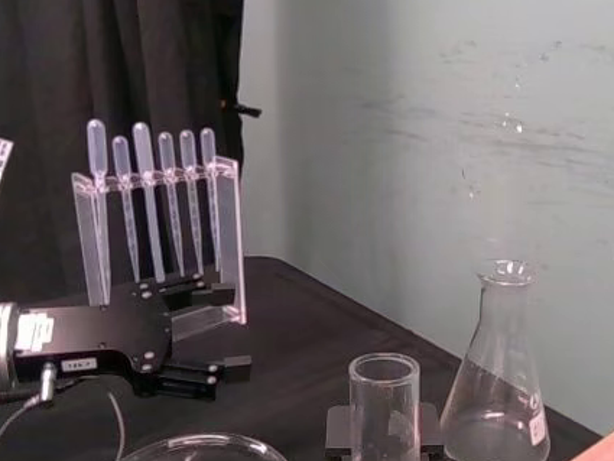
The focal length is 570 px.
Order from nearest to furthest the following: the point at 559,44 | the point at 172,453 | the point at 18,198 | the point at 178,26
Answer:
the point at 172,453 → the point at 559,44 → the point at 178,26 → the point at 18,198

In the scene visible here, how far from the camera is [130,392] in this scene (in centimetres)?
54.5

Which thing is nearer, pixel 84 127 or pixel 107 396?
pixel 107 396

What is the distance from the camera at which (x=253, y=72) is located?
1436 millimetres

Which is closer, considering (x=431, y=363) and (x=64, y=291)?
(x=431, y=363)

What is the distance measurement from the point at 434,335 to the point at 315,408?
22.30 inches

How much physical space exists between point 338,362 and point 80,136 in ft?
2.48

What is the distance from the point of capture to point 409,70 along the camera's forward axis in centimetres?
95.5

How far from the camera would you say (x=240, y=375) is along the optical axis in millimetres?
398

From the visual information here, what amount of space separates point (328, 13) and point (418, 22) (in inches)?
10.37

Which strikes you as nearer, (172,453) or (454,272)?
(172,453)

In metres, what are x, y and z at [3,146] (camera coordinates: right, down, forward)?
(-0.161, -0.045, 0.313)

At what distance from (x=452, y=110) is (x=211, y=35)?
42.2 centimetres

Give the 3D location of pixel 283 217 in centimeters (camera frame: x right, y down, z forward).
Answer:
(-5.5, -3.3, 143.3)

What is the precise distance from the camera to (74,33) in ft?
3.39

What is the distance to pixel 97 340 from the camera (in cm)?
38.8

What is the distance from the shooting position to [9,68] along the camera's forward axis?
1083 millimetres

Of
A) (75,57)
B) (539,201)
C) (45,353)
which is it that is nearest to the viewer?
(45,353)

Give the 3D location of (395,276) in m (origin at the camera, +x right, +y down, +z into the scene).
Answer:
(0.171, 0.089, 1.092)

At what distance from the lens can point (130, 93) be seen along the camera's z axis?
1.03 meters

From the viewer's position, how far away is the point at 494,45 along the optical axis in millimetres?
794

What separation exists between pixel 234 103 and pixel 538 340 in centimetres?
76.8

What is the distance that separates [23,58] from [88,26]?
178mm
